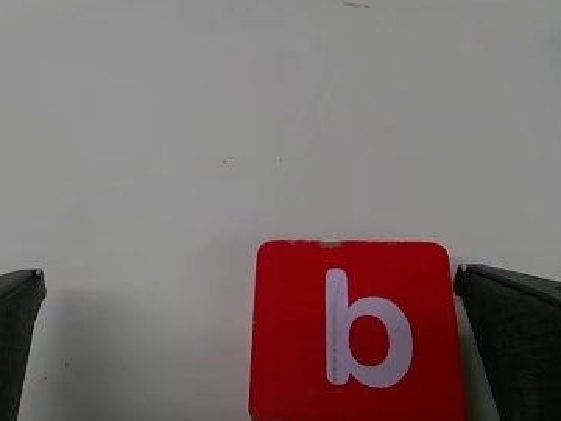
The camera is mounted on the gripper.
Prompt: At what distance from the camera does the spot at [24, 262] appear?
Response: About 0.11 m.

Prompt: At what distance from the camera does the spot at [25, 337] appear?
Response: About 0.08 m.

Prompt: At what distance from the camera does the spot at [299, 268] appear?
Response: About 0.10 m.

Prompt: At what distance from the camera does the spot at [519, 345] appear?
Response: About 0.09 m.

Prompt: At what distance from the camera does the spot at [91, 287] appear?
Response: About 0.11 m.

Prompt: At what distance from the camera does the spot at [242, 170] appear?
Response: About 0.13 m.

